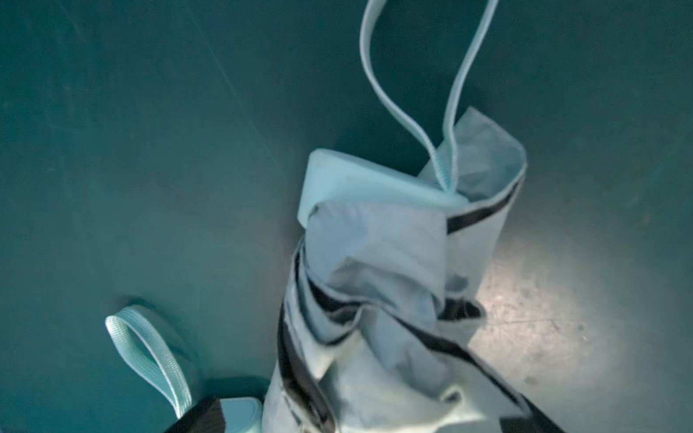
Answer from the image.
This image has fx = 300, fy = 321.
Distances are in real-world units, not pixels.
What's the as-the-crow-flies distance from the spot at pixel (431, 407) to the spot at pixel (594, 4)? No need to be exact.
It's about 12 cm.
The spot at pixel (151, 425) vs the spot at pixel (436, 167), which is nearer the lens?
The spot at pixel (436, 167), by the look of it.
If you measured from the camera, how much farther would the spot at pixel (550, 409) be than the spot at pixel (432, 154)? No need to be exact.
Around 4 cm deeper.
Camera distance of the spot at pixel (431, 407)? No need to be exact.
The spot at pixel (431, 407) sits about 8 cm away.
